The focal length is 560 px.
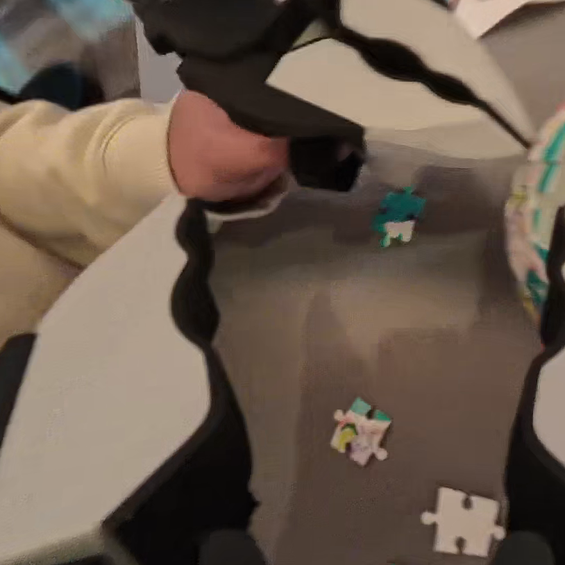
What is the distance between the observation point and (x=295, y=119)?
19.0 cm

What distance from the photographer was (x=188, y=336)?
0.095 metres

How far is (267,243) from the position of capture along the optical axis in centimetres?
38.2

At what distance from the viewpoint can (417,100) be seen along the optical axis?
0.183 meters

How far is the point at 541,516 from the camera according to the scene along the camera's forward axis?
0.227 ft

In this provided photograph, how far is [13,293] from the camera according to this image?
38.9 cm

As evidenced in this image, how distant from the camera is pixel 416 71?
0.636ft

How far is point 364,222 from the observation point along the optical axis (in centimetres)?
34.0
